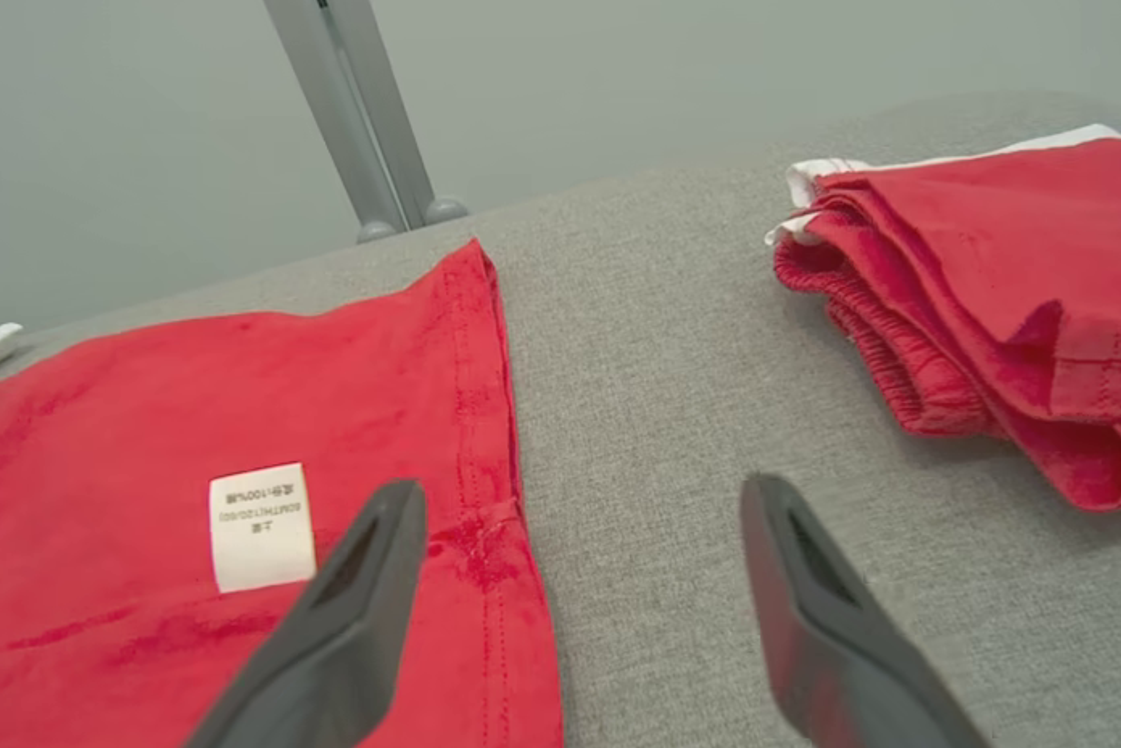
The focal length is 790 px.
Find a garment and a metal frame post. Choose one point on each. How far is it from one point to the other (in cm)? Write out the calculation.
Garment: pixel (8, 585), depth ≈ 24.5 cm
Metal frame post: pixel (330, 39), depth ≈ 60.3 cm
Difference in the image plane ≈ 35.2 cm
Depth difference = 60.3 - 24.5 = 35.8 cm
Distance = √(difference in the image plane² + depth difference²) = √(35.2² + 35.8²) = 50.2 cm
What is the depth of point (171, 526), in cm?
24.5
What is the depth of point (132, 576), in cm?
23.3
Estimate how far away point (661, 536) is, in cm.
22.1
